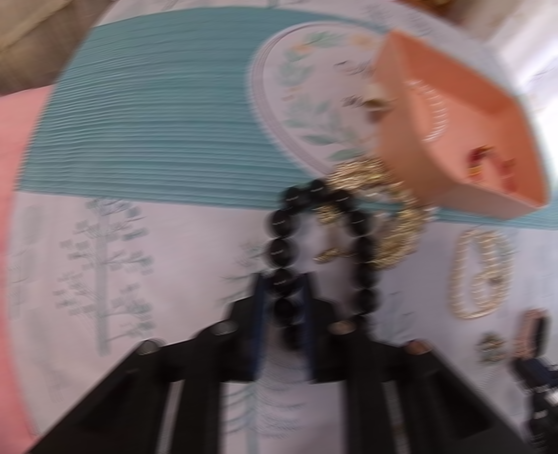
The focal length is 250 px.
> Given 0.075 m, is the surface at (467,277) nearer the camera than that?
no
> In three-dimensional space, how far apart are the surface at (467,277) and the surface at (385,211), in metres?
roughly 0.091 m
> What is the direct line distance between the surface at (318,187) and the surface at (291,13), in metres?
roughly 0.210 m
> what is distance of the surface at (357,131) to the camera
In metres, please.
roughly 0.166 m
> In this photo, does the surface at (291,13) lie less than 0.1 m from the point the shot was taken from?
no
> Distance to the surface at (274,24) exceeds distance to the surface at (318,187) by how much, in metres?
roughly 0.047 m
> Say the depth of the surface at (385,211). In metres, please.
roughly 0.155 m
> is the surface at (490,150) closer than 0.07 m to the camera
no
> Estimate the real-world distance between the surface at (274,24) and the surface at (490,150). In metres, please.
roughly 0.247 m
